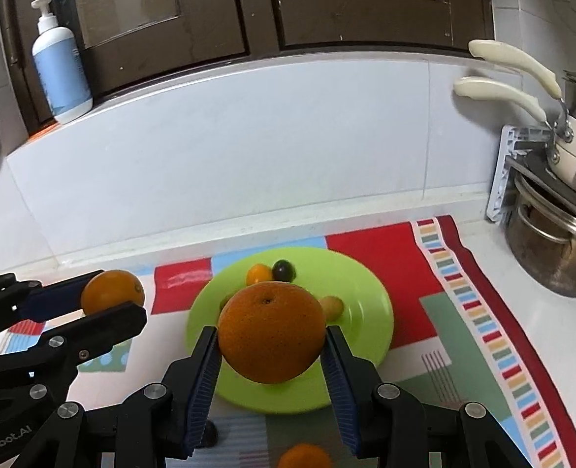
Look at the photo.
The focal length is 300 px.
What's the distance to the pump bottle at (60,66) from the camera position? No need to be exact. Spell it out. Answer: ten inches
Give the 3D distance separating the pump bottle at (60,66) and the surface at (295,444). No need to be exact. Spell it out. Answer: nineteen inches
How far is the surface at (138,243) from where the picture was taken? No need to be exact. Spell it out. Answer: sixteen inches
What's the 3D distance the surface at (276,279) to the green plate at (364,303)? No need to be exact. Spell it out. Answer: four inches
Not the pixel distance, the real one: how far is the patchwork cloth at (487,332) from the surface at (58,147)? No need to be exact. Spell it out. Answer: twenty-two inches
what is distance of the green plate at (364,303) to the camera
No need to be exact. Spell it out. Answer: twelve inches
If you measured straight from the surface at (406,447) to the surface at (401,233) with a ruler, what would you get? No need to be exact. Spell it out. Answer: fifteen inches
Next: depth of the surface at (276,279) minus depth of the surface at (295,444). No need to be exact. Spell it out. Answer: six inches
